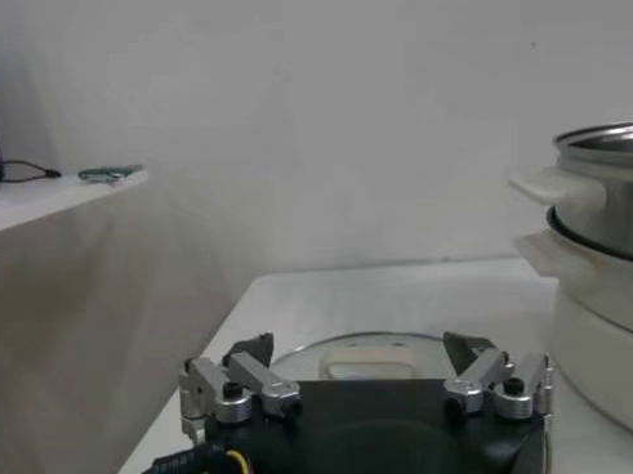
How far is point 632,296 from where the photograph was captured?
0.280 metres

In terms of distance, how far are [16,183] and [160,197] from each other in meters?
0.199

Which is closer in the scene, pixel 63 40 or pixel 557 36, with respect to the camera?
pixel 557 36

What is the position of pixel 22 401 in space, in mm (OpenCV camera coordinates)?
(-617, 345, 911)

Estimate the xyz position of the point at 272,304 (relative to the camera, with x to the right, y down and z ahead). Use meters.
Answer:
(-0.063, 0.099, 0.623)

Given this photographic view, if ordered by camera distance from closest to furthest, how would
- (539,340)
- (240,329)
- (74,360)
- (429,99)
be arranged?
1. (539,340)
2. (240,329)
3. (429,99)
4. (74,360)

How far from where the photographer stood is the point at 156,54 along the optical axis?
668 mm

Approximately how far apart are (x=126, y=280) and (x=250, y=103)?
395 mm

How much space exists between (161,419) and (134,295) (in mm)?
432

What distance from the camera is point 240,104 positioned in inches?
26.40

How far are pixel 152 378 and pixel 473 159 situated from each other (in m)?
0.719

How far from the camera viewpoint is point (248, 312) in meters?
0.610

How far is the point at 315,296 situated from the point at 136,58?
0.464 metres

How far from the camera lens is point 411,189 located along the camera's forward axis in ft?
2.193

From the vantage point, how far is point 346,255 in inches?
28.20

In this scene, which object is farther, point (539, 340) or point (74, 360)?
point (74, 360)

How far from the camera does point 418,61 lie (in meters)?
0.612

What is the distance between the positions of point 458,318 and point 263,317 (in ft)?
0.853

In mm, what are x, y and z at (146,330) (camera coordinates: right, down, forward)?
(-321, 177, 814)

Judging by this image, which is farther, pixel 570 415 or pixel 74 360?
pixel 74 360

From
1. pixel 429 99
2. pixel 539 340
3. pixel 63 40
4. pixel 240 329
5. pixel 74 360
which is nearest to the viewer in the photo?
pixel 539 340

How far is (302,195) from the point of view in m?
0.697

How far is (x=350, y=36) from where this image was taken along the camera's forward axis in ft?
2.024
